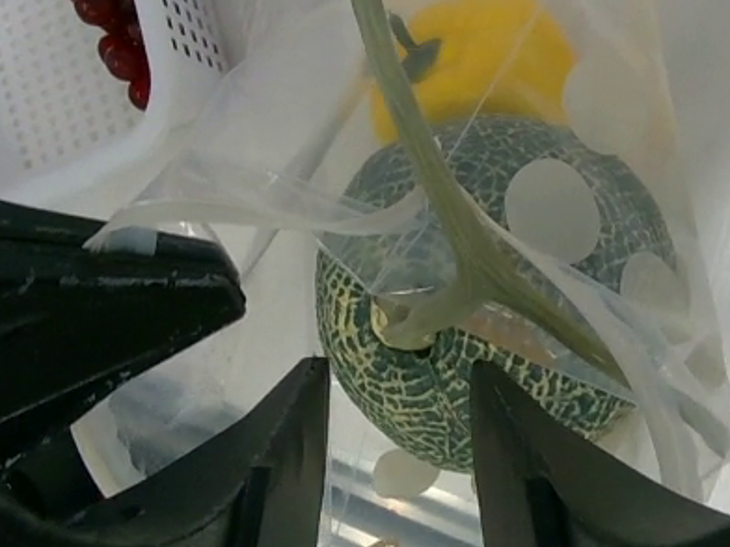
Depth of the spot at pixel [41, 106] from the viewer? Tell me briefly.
Maybe 19.2 inches.

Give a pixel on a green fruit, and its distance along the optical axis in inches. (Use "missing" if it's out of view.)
[501, 296], 6.2 inches

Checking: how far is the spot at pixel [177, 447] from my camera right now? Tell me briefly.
Around 18.9 inches.

